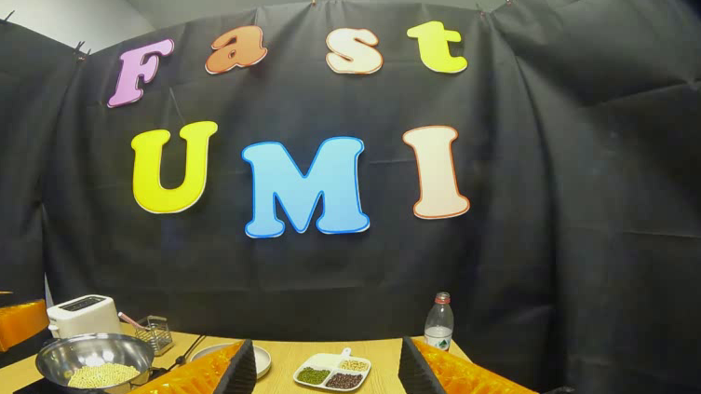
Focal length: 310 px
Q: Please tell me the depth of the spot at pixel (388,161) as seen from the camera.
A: I'd estimate 869 mm.
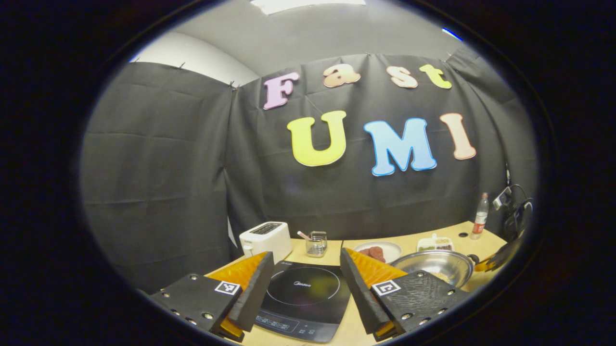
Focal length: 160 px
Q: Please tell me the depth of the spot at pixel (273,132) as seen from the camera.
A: I'd estimate 943 mm.
